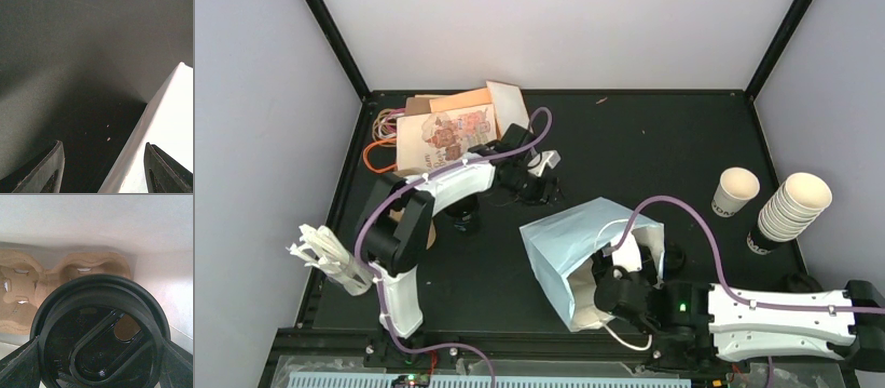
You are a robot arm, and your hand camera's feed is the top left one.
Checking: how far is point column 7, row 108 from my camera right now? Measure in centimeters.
about 13.1 centimeters
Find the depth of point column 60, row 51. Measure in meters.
about 0.151 meters
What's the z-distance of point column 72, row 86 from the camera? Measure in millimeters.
about 162 millimeters
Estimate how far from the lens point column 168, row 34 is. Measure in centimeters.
about 24.7 centimeters
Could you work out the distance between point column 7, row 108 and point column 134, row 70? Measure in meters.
about 0.154 meters
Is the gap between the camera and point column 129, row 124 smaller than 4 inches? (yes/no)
no
